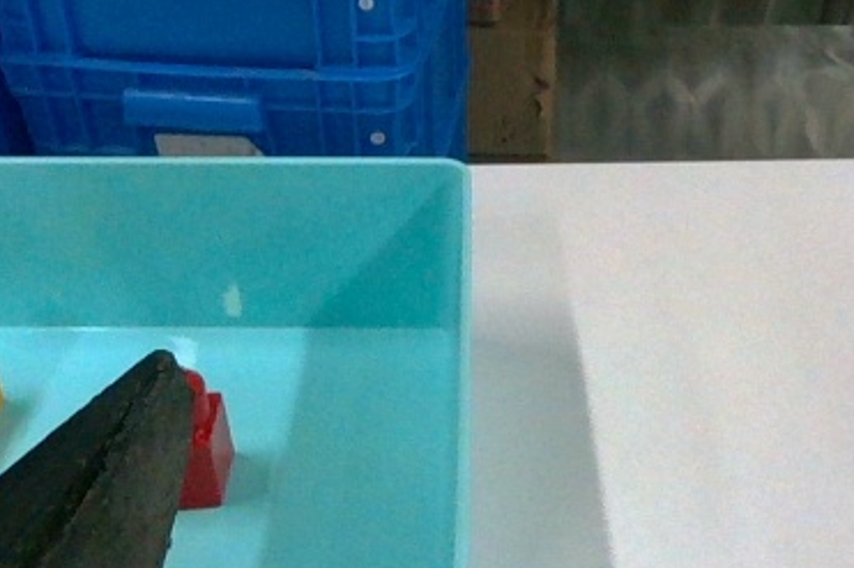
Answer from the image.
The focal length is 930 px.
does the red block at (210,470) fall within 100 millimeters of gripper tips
no

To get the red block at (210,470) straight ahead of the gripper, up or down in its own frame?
down

